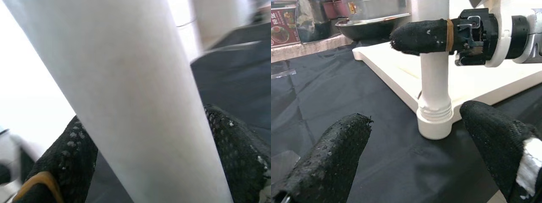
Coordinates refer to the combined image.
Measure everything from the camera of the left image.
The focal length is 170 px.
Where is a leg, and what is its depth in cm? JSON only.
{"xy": [127, 84], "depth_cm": 5.1}
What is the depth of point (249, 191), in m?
0.058
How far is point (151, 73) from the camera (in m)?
0.051
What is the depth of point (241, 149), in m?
0.061
